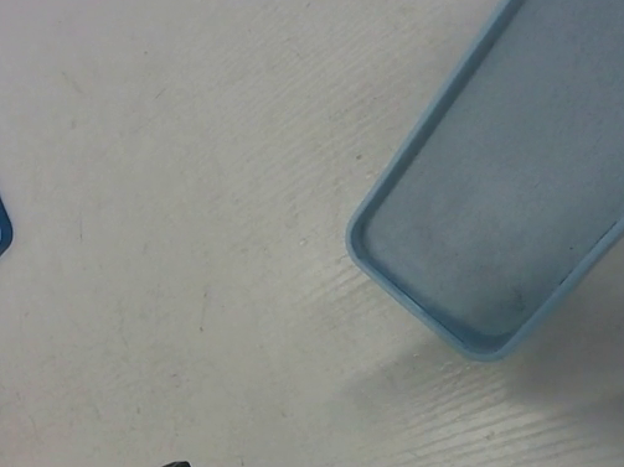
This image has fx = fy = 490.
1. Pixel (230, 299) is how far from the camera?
22.8 cm
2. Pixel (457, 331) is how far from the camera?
18.0 cm
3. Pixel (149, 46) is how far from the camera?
21.6 cm
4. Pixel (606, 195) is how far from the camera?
14.8 cm
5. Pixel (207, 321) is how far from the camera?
23.8 cm
